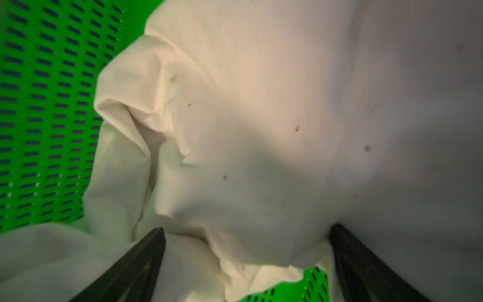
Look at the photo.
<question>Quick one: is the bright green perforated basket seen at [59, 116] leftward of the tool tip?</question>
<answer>yes</answer>
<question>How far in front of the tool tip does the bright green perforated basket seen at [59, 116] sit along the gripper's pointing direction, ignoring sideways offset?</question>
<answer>2.9 in</answer>
